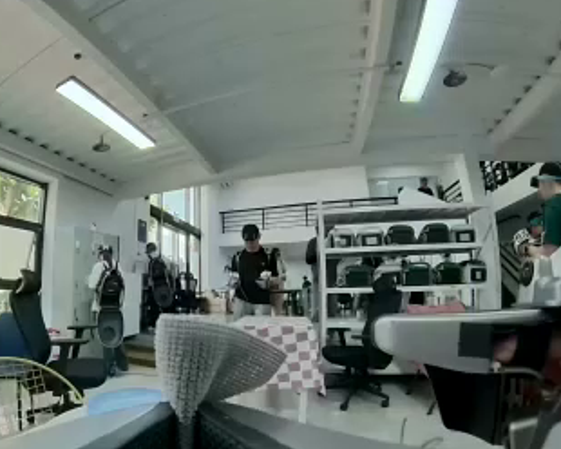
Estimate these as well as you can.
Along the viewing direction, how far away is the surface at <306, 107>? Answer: 2.98 meters
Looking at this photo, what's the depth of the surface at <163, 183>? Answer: 3.91 meters
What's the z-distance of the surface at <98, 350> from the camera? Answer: 2.73 meters
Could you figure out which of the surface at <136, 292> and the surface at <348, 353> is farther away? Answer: The surface at <136, 292>
